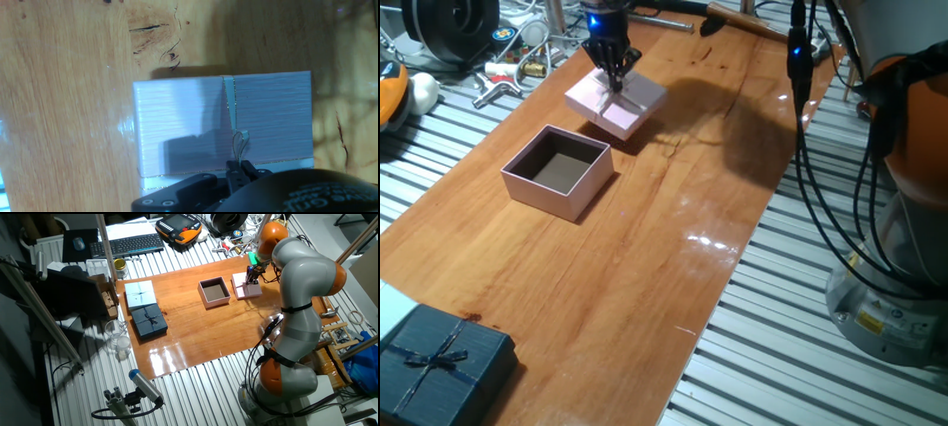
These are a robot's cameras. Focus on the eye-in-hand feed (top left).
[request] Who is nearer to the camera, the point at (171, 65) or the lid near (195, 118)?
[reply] lid near (195, 118)
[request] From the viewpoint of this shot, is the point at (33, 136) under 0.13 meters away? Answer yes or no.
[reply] no
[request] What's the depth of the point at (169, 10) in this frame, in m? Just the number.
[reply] 0.290
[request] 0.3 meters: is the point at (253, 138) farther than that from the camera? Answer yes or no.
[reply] no
